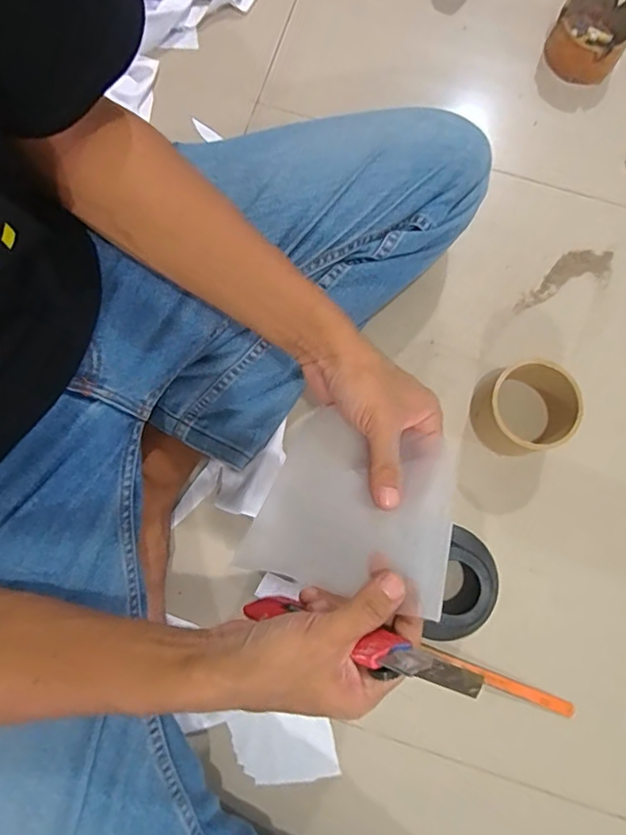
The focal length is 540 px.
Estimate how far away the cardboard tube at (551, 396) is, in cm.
51.6
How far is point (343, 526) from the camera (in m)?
0.390
